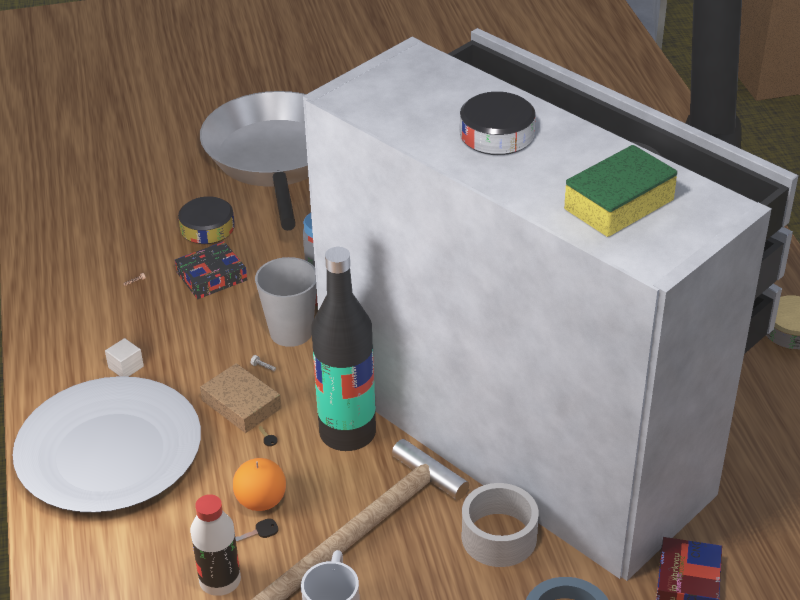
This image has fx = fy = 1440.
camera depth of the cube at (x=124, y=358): 7 ft
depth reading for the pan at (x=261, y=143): 8 ft
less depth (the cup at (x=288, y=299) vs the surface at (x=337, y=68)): the cup at (x=288, y=299)
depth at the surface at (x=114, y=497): 6 ft
